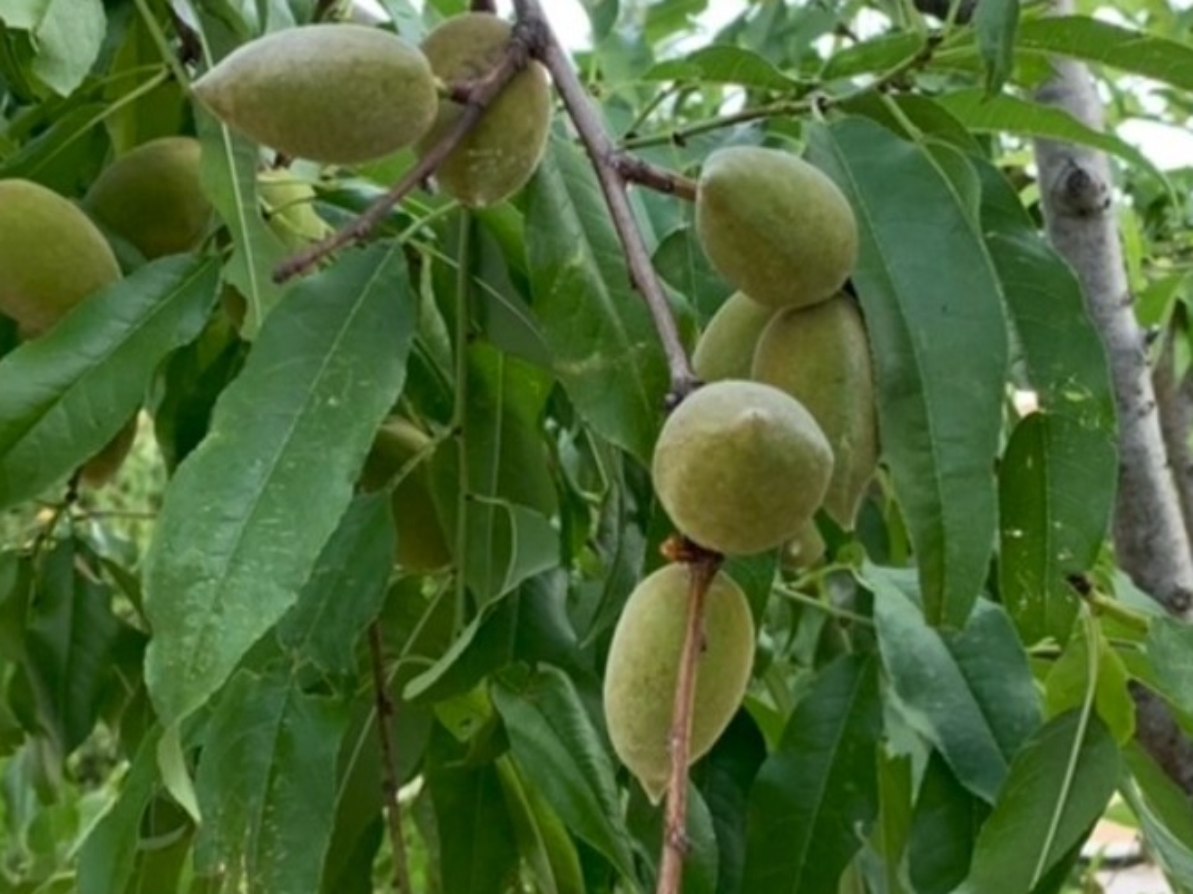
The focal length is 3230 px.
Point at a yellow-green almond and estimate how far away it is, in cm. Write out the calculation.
Pixel: (829, 388)
Endpoints: (803, 308), (854, 528)
Apparent span = √((854 − 803)² + (528 − 308)²) = 226 px
Physical span ≈ 3.7 cm
Depth = focal length × physical span / apparent span = 3230 × 3.7 / 226 = 52.9 cm
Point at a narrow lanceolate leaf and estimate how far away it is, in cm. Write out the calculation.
Pixel: (925, 349)
Endpoints: (891, 134), (964, 615)
Apparent span = √((964 − 891)² + (615 − 134)²) = 487 px
Physical span ≈ 8.0 cm
Depth = focal length × physical span / apparent span = 3230 × 8.0 / 487 = 53.1 cm
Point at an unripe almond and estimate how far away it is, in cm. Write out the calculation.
Pixel: (324, 92)
Endpoints: (194, 88), (437, 95)
Apparent span = √((437 − 194)² + (95 − 88)²) = 243 px
Physical span ≈ 3.9 cm
Depth = focal length × physical span / apparent span = 3230 × 3.9 / 243 = 51.8 cm
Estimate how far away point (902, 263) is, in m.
0.541
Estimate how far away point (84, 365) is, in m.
0.586
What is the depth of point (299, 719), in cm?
59.8
